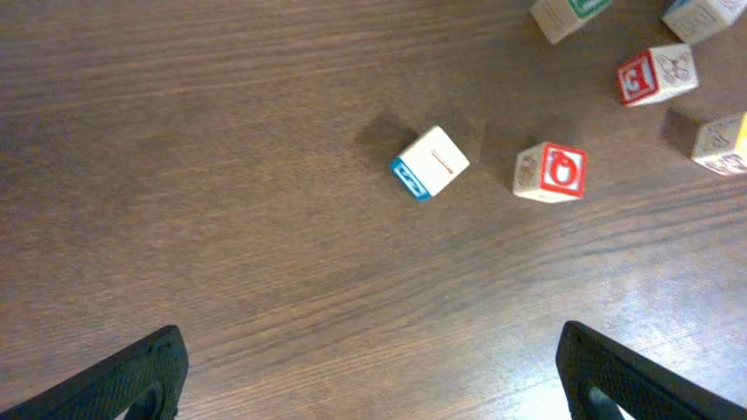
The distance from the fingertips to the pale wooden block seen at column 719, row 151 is 0.30 meters.
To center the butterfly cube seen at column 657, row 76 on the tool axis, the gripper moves 0.19 meters to the right and 0.04 meters up.
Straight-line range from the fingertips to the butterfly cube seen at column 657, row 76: 0.27 meters.
